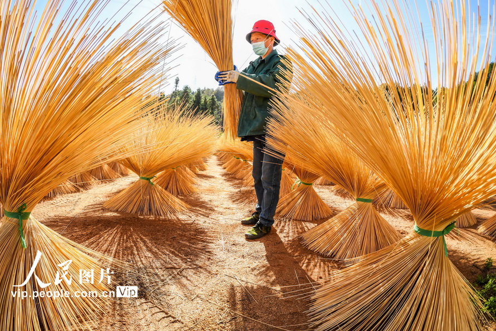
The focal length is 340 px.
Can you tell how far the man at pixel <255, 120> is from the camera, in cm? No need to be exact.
274 centimeters.
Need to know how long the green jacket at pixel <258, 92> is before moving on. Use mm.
729 millimeters.
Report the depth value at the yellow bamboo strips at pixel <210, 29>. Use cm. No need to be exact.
302 centimeters.
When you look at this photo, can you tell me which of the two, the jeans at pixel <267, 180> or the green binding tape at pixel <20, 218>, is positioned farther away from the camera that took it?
The jeans.
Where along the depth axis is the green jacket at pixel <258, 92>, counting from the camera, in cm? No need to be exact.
260 centimeters.
